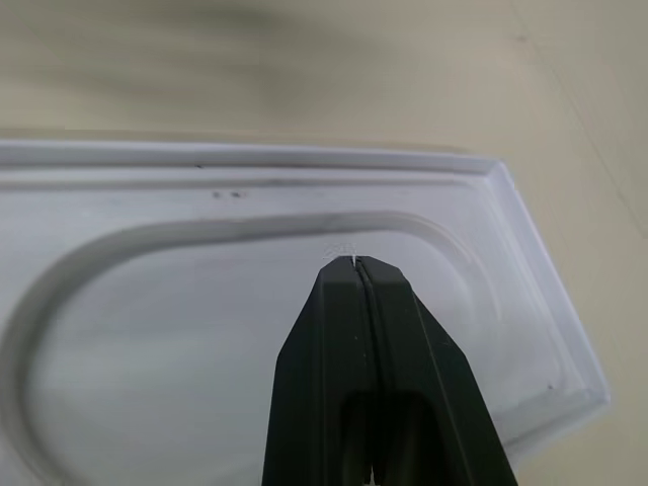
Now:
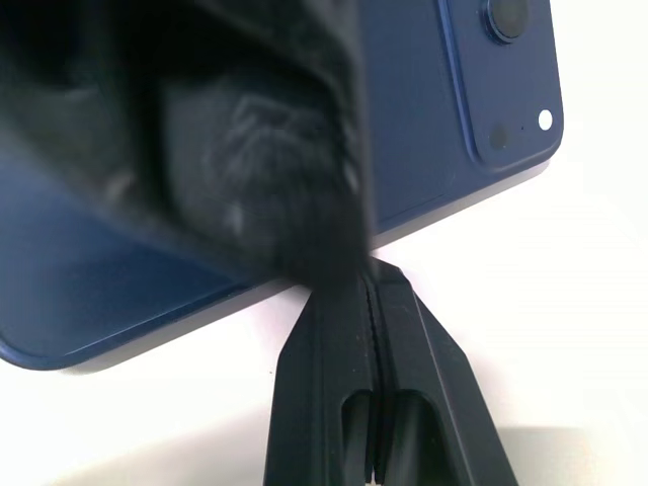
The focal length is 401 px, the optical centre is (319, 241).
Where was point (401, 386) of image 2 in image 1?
on the gripper
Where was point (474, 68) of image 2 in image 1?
out of view
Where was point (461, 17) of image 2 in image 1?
out of view
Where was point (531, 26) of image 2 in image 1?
out of view
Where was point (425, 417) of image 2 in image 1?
on the gripper
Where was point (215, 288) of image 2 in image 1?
out of view
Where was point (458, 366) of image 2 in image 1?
on the gripper
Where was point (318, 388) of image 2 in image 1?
on the gripper
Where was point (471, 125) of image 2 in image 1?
out of view
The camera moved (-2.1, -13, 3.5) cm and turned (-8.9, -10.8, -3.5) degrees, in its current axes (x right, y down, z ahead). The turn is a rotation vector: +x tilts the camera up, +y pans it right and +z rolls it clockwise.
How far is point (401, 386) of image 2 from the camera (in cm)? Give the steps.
Same point in image 1: it moves with the camera, so can't triangulate
Estimated depth ≈ 5.8 cm
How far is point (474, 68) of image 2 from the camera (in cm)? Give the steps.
Same point in image 1: out of view, so can't triangulate
Estimated depth ≈ 12.6 cm
